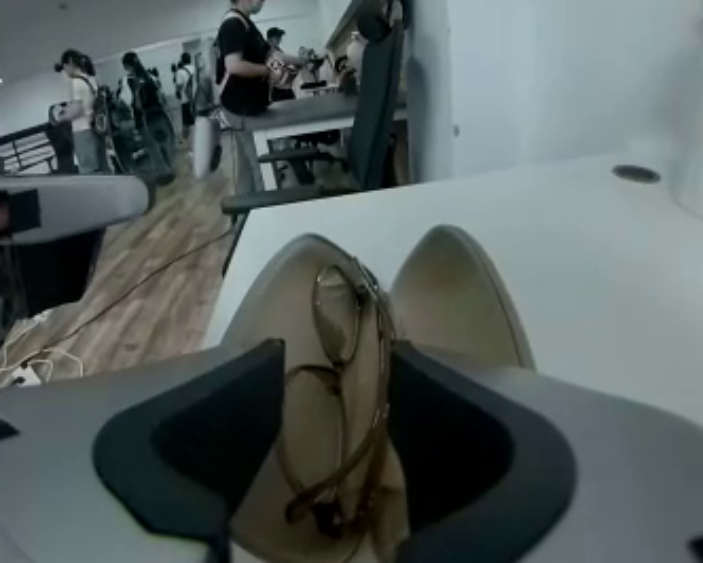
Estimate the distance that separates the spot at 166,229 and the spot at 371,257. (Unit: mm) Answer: ~2501 mm
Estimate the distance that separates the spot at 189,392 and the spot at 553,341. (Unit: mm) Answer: ~203 mm
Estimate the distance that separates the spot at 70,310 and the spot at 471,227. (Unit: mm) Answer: ~2128 mm
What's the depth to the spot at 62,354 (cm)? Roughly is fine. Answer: ~125 cm
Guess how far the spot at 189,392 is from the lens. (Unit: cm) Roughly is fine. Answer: ~8 cm
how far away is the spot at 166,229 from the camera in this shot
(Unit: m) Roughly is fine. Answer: ~2.28 m
